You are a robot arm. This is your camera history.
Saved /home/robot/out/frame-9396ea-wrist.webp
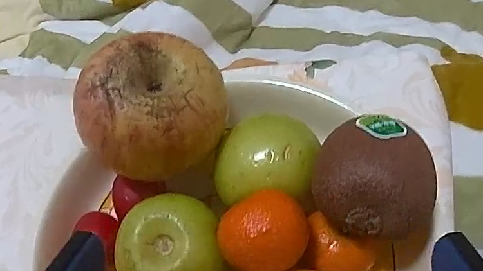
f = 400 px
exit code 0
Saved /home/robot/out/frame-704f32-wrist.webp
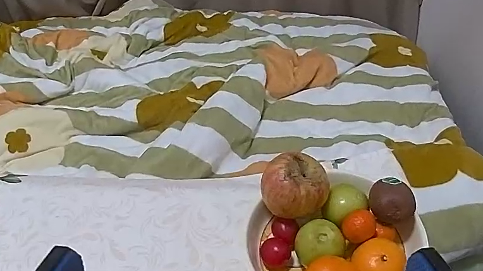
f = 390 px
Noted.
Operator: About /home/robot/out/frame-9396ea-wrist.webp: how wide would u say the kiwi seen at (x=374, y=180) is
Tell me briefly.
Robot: Around 5.0 cm, I'd say.
